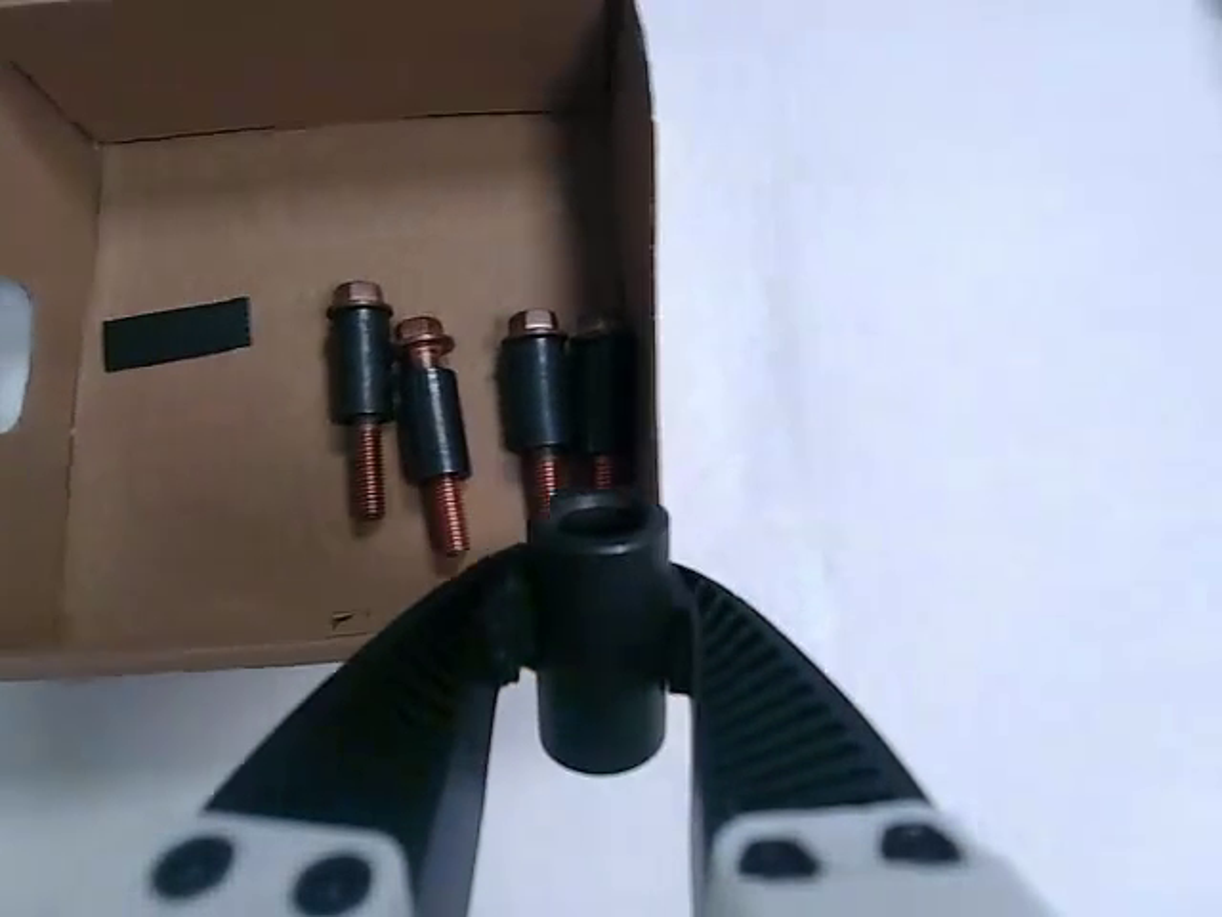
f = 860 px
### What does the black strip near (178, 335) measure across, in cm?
1.7 cm.

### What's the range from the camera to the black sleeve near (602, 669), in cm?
12.6 cm.

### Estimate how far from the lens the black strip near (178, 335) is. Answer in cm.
27.7 cm.

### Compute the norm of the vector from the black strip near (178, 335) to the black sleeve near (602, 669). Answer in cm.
21.7 cm.

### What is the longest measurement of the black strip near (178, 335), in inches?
1.9 in.

